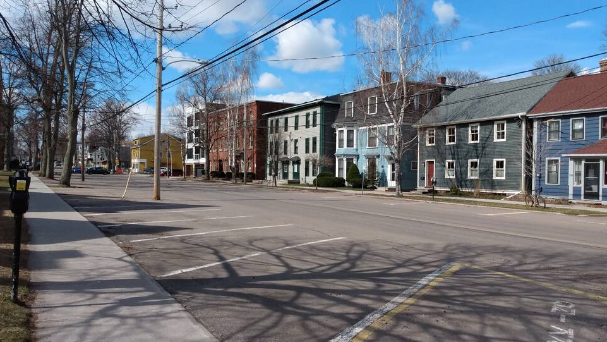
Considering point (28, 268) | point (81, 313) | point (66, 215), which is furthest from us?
point (66, 215)

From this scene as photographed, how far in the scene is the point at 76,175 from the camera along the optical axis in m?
71.3

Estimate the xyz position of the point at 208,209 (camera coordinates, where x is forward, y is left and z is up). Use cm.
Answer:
(1910, 390, -158)

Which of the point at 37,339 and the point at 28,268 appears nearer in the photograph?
the point at 37,339

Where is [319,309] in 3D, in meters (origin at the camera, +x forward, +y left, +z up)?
(5.80, -0.20, -1.72)

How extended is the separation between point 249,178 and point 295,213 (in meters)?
43.2

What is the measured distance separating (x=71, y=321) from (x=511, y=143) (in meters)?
31.8

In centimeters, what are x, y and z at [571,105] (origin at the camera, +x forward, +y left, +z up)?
(2866, -1651, 405)

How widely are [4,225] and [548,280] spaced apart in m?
12.0

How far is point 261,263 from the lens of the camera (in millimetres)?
8576

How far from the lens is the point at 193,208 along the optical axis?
1934 centimetres

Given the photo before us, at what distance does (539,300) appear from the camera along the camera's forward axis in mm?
6288

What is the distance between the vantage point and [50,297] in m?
6.06

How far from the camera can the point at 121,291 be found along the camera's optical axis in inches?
251

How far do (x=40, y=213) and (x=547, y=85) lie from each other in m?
31.8

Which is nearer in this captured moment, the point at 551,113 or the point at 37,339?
the point at 37,339

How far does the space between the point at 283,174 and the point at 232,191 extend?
78.4 feet

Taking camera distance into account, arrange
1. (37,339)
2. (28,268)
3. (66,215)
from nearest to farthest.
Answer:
(37,339), (28,268), (66,215)

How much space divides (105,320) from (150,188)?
33219mm

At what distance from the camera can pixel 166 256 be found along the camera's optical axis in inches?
358

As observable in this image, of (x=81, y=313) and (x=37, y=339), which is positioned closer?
(x=37, y=339)

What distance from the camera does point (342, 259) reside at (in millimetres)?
9033

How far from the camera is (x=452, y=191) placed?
3466cm
